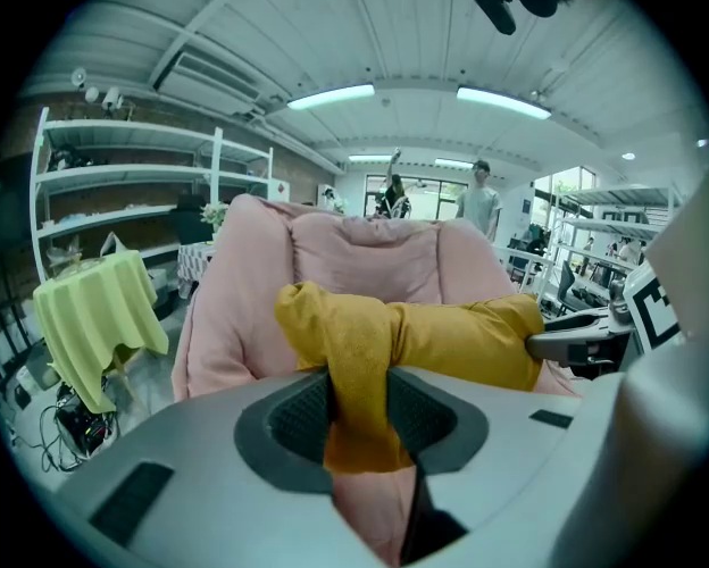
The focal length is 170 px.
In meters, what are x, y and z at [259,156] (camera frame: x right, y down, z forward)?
(-1.475, -1.975, 2.102)

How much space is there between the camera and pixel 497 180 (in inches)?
147.11

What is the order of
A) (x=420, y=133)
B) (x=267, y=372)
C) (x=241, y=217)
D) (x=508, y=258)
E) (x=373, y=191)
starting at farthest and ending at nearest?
(x=373, y=191) > (x=420, y=133) > (x=508, y=258) > (x=241, y=217) > (x=267, y=372)

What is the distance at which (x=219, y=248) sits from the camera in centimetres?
22.4

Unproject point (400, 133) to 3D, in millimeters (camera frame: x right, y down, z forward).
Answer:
(981, -3258, 2932)

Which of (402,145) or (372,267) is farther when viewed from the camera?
(402,145)

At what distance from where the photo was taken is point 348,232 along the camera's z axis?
0.342m

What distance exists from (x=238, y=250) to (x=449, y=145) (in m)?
4.619

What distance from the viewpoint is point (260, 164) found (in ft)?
7.556

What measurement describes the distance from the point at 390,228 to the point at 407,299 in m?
0.166

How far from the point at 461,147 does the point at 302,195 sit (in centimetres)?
399.4

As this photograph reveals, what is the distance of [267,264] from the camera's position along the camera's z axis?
26.2cm

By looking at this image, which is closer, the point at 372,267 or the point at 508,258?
the point at 372,267

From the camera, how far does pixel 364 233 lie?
1.148 ft

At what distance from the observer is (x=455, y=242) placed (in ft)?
1.344

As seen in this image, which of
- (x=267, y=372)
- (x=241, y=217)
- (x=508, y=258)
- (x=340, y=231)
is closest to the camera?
(x=267, y=372)

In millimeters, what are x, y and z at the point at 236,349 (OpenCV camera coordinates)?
(-150, 84, 188)

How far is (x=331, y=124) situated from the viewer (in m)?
2.760

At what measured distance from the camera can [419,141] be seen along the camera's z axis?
9.991 ft

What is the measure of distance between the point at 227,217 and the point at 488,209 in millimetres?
2111

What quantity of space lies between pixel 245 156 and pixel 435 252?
3098mm

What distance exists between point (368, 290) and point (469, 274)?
0.835ft

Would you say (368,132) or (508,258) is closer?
(508,258)
